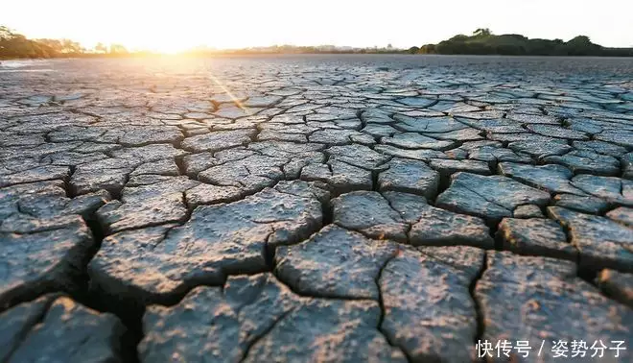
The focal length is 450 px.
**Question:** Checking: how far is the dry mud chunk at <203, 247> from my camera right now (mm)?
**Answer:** roughly 569 millimetres

